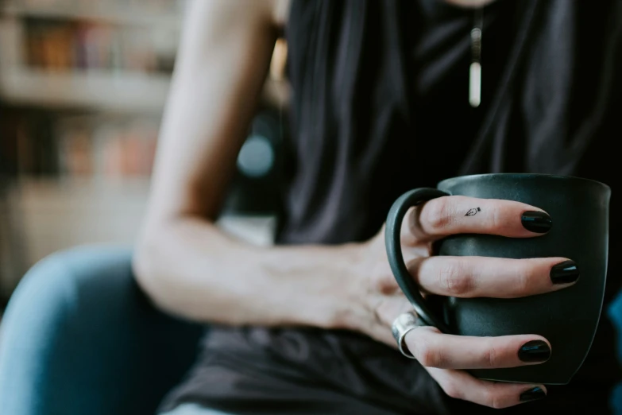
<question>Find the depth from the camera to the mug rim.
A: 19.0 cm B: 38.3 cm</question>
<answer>B</answer>
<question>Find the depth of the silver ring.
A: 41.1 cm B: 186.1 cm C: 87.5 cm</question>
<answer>A</answer>
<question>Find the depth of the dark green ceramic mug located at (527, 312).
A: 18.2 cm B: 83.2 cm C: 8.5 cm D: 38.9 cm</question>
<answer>D</answer>
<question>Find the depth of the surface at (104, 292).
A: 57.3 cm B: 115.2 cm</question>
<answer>A</answer>
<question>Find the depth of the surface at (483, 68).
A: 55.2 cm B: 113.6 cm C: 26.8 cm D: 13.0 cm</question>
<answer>A</answer>
